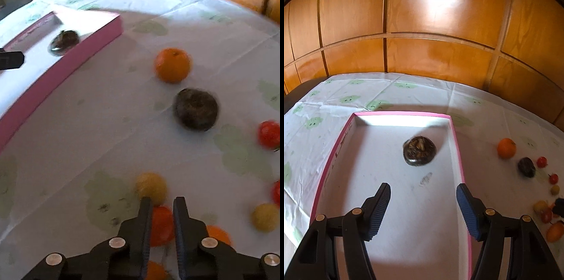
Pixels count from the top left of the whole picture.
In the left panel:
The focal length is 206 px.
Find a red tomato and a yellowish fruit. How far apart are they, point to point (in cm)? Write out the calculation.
Red tomato: at (162, 225), depth ≈ 12.9 cm
Yellowish fruit: at (151, 187), depth ≈ 14.4 cm
Offset in the image plane ≈ 2.4 cm
Depth offset = 14.4 - 12.9 = 1.5 cm
Straight-line distance = sqrt(offset in the image plane^2 + depth offset^2) = sqrt(2.4^2 + 1.5^2) = 2.8 cm
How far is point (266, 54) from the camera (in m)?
0.249
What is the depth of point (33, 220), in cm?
14.9
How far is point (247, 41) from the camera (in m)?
0.262
